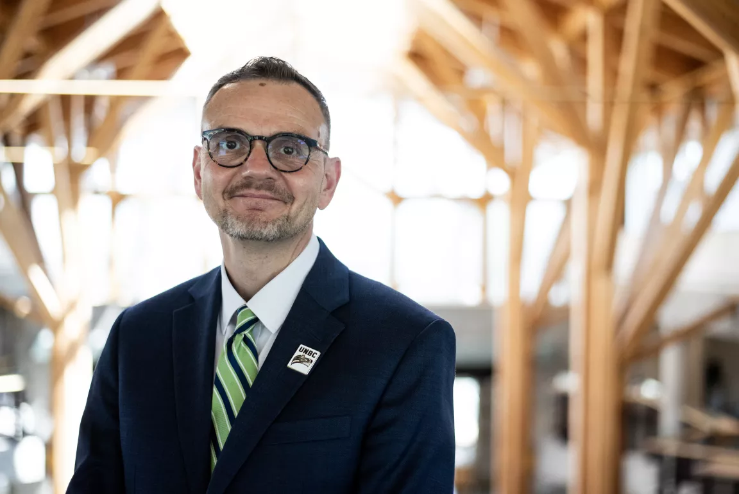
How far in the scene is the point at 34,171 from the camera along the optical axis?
13289 mm

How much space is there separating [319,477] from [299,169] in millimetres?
691

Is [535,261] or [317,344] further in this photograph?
[535,261]

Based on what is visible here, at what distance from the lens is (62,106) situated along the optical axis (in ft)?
36.9

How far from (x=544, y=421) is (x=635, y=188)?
5361mm

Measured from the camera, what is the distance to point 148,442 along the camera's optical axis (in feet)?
5.86

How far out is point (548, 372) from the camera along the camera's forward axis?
15492 mm

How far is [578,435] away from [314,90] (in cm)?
620

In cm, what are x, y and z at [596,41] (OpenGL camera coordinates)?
(211, 191, -728)

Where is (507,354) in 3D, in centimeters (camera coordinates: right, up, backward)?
(184, -144, -1045)

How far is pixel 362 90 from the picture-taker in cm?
1390

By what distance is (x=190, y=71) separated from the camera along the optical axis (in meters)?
7.79

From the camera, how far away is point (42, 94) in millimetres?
6316

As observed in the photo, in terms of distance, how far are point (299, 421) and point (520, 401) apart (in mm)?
9268

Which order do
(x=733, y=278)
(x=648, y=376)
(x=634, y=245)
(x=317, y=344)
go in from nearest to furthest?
(x=317, y=344) → (x=733, y=278) → (x=634, y=245) → (x=648, y=376)

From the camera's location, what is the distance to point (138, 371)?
187 cm

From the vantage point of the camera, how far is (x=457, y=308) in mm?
14523

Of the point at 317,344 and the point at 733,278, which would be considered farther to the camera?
the point at 733,278

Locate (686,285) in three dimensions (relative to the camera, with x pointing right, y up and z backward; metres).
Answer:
(4.67, -0.57, -11.55)

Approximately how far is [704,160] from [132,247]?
32.2 feet

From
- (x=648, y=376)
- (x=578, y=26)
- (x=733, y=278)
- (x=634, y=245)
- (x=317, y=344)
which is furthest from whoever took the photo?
(x=648, y=376)

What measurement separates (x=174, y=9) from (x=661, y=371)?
1070cm

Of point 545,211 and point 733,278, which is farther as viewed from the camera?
point 545,211
